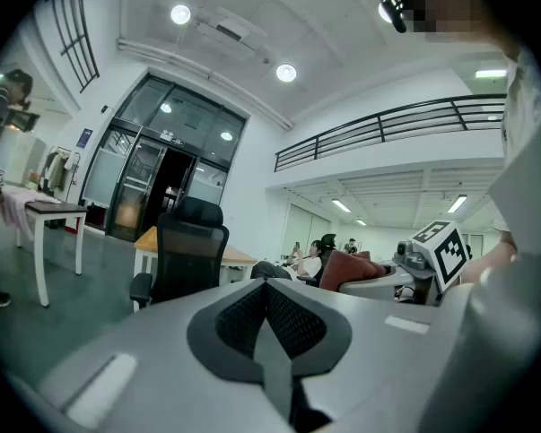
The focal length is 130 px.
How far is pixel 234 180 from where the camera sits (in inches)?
135.72

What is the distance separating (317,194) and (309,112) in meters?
2.603

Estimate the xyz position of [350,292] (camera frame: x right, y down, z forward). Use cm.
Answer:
(10.9, 10.4, 15.8)

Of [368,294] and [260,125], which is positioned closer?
[368,294]

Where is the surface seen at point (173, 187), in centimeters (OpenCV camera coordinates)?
(-231.9, -68.6, 279.9)

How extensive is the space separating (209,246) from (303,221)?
4653 millimetres

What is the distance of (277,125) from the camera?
4.191 meters

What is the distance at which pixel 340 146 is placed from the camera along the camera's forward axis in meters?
2.480

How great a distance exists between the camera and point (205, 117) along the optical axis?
3.090 m

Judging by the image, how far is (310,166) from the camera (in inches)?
112.52

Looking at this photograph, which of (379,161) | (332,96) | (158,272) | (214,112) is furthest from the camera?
(214,112)

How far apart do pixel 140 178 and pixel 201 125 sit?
212.8cm

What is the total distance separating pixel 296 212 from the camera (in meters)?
4.965

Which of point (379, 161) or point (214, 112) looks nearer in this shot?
point (379, 161)

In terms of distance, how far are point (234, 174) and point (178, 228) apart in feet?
9.634

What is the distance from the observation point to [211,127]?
10.616 ft

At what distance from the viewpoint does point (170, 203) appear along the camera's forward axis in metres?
2.768

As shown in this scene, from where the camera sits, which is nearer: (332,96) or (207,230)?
(207,230)

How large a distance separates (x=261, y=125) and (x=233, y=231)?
3.403 m

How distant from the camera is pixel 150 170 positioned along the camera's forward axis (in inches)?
93.39

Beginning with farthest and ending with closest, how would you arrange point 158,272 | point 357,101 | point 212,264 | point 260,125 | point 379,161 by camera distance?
point 260,125 → point 357,101 → point 379,161 → point 212,264 → point 158,272

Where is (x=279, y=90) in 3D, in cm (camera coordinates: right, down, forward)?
(28.4, -356.2, 299.0)

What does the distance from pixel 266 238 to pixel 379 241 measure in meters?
4.921
